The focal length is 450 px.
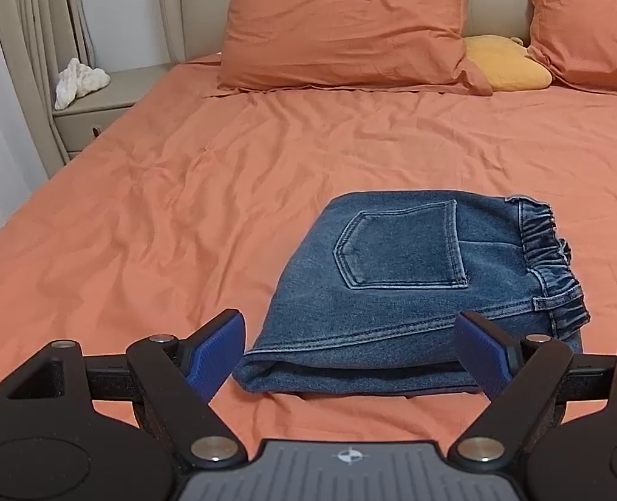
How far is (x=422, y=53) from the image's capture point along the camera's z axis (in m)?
0.963

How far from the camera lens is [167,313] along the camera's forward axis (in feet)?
1.748

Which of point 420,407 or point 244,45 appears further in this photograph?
point 244,45

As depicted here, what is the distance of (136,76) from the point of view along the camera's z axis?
1524 mm

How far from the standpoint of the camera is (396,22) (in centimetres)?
95.7

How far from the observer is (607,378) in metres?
0.083

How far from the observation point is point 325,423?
0.412 metres

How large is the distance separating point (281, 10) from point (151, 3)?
0.716 meters

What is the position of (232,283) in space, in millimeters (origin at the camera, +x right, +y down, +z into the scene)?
(-97, 43, 569)

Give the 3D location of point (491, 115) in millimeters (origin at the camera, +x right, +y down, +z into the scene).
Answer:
(382, -280, 860)

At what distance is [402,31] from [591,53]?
489 millimetres

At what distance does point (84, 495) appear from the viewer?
5.0 centimetres

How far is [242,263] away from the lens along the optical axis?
23.53 inches

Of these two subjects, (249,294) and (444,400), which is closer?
(444,400)

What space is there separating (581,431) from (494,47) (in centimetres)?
118.4

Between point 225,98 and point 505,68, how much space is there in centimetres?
71.2

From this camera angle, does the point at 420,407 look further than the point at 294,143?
No

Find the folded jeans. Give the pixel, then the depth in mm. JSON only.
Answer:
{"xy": [408, 283], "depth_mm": 449}
